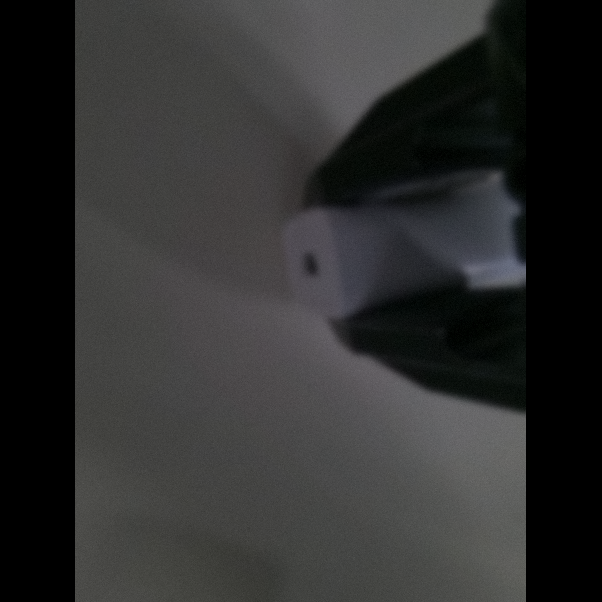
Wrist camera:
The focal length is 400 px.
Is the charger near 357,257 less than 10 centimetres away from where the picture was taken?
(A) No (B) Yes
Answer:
B
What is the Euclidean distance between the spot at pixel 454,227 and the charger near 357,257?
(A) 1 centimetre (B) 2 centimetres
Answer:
B
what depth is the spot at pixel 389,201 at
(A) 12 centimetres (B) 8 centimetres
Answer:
B
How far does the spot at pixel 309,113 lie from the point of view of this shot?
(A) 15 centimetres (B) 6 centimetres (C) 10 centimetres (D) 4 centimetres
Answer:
C
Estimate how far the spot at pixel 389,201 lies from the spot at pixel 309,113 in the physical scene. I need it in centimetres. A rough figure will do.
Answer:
3 centimetres
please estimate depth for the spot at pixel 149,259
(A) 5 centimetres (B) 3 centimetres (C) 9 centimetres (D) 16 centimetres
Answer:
C
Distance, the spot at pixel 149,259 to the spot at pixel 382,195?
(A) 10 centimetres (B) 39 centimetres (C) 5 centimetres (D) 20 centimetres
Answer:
C
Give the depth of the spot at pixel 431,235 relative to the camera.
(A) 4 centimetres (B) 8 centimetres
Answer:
B
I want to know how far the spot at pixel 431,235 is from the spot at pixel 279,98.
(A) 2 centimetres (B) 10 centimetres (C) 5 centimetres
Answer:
C
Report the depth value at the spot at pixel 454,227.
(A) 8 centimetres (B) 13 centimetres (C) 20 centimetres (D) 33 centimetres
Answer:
A
